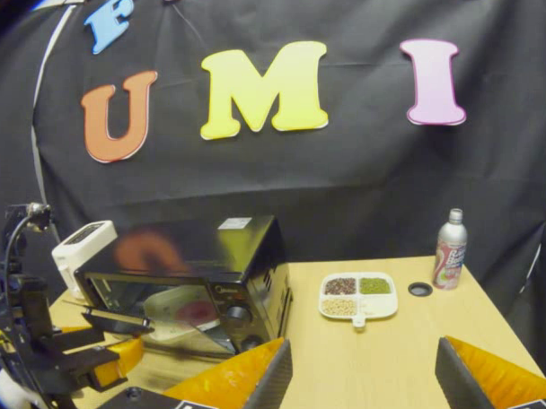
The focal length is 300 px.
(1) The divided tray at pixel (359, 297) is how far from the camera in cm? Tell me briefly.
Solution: Maybe 53.0 centimeters.
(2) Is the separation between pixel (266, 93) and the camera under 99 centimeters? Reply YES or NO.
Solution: YES.
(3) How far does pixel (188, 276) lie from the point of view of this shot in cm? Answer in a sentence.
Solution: Pixel (188, 276) sits about 36.2 centimeters away.
